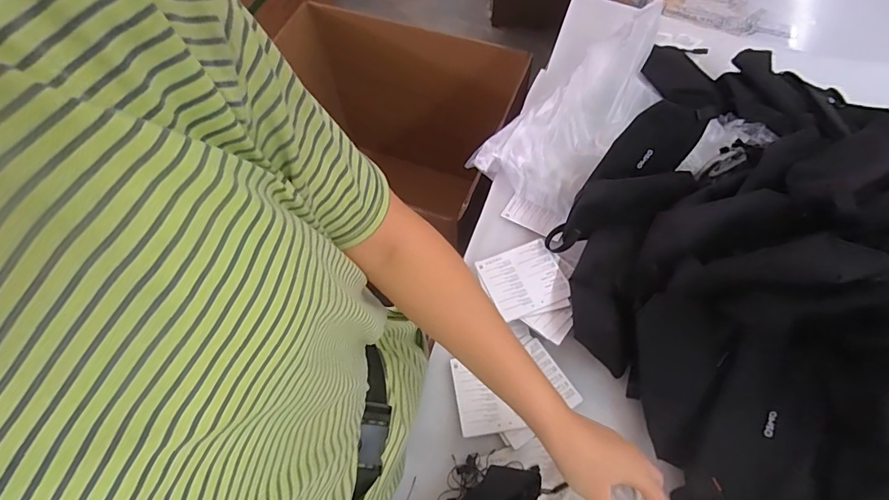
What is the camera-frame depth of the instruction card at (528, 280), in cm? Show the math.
Edge pixels: (483, 287), (558, 259)
True span across the line of sight ≈ 10.5 cm
Span in pixels = √((558 − 483)² + (287 − 259)²) = 80 px
Focal length ≈ 460 px
Depth = focal length × true span / span in pixels = 460 × 10.5 / 80 = 60.4 cm
